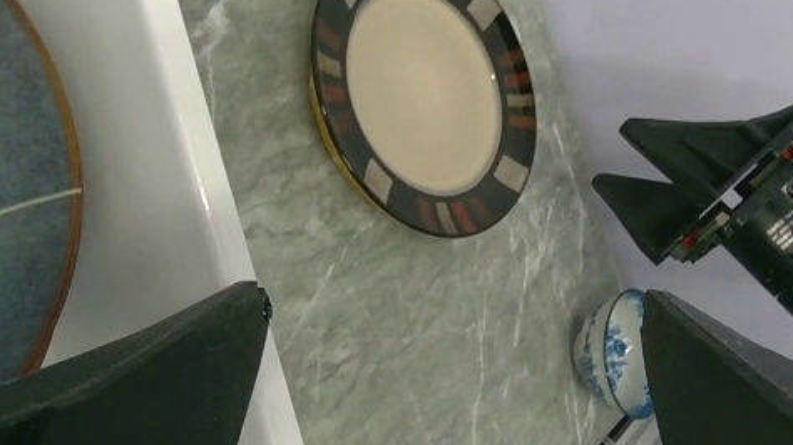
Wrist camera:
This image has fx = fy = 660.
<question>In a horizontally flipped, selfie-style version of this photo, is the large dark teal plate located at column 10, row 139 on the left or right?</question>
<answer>right</answer>
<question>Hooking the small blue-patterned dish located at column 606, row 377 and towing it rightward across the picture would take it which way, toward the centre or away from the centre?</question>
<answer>away from the centre</answer>
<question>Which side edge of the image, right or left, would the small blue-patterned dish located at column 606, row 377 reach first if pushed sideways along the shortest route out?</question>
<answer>right</answer>
